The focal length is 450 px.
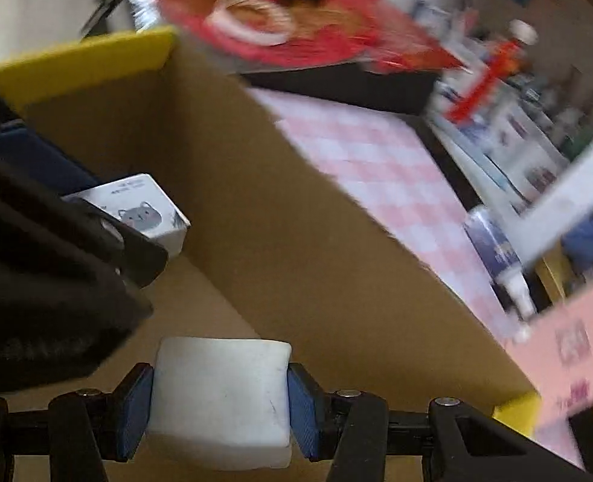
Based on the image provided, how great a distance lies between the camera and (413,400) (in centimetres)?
19.9

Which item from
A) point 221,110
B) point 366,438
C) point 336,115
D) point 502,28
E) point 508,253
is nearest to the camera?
point 366,438

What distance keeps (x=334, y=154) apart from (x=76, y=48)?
0.28 m

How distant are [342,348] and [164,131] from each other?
14.3 centimetres

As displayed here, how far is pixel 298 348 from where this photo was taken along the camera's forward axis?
0.23 m

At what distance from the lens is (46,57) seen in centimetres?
14.5

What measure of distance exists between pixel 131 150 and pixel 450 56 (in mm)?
450

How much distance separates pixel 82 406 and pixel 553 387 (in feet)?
1.06

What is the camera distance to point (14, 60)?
0.444 feet

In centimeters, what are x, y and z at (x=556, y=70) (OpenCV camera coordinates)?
(40.2, -25.5, 56.5)

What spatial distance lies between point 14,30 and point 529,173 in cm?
185.8

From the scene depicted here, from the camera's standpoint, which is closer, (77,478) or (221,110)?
(77,478)

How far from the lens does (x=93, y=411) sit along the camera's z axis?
0.280 feet

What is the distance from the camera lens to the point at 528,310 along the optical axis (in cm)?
39.0

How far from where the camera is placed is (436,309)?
176 millimetres

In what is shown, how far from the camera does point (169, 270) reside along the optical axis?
9.91 inches

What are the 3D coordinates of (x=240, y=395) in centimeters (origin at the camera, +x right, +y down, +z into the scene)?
(-1.6, 4.5, 12.6)

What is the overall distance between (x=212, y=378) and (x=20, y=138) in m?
0.09

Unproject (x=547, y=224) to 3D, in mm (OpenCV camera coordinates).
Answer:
(249, -19, 395)

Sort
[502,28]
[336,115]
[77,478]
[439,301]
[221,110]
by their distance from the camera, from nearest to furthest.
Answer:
1. [77,478]
2. [439,301]
3. [221,110]
4. [336,115]
5. [502,28]

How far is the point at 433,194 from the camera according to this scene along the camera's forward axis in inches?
18.03

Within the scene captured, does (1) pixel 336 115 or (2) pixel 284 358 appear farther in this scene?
(1) pixel 336 115

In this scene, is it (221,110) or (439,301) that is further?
(221,110)
